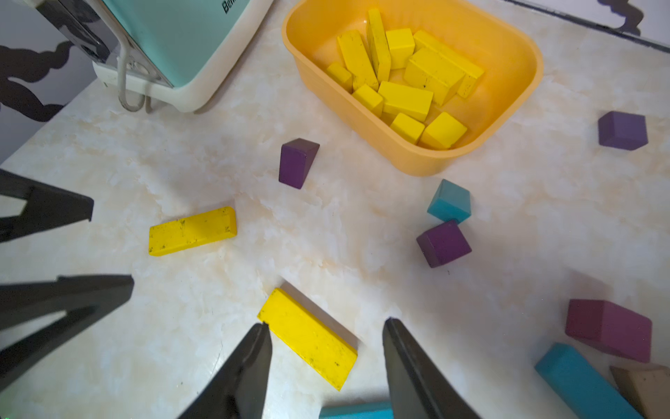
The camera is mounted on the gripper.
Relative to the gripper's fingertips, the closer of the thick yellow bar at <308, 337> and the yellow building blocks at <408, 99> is the thick yellow bar.
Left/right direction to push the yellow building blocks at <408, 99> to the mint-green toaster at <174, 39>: left.
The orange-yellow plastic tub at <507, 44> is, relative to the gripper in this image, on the right.
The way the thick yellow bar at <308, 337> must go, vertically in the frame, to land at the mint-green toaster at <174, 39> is up.
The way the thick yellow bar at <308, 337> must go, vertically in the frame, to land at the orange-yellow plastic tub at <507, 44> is up.
